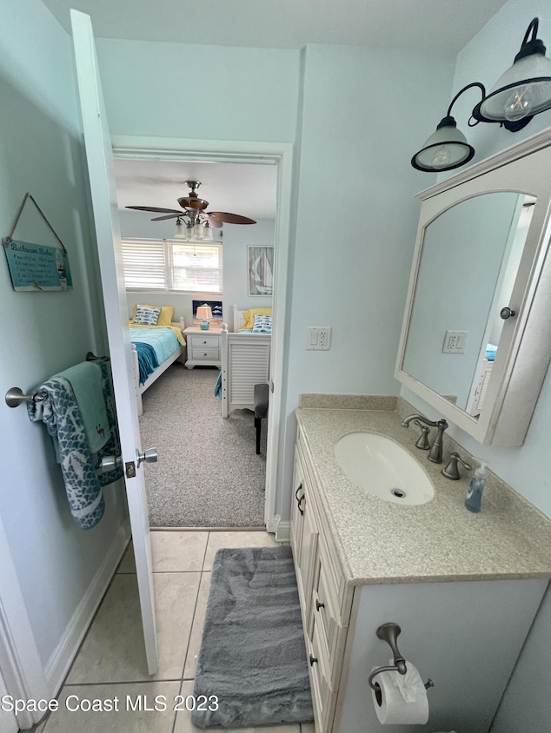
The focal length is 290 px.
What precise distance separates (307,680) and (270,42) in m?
2.46

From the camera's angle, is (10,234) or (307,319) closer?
(10,234)

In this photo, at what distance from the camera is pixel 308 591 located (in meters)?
1.11

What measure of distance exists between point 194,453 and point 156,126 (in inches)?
86.8

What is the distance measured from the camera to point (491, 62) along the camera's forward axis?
99 centimetres

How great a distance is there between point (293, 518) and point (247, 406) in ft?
5.48

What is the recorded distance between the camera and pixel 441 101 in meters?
1.18

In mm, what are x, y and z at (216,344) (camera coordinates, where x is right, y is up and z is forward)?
(-957, 360, 4734)

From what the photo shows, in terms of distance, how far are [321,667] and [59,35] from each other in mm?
2340

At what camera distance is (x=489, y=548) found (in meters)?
0.73

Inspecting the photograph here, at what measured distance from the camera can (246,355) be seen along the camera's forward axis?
2960 millimetres

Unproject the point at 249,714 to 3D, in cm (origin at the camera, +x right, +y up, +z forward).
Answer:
(-9, -122, 102)

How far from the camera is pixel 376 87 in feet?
3.83

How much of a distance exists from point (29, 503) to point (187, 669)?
2.94 feet

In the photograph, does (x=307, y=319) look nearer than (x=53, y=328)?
No

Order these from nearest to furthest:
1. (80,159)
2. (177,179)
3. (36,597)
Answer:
(36,597) < (80,159) < (177,179)

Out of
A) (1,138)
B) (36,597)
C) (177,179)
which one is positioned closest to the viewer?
(1,138)

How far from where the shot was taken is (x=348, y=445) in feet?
4.05

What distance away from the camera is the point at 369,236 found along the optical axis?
130 centimetres

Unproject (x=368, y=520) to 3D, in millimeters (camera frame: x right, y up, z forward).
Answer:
(255, -426, 799)

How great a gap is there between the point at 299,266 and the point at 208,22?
90 cm

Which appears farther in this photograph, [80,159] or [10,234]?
[80,159]

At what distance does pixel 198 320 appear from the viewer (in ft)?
16.8
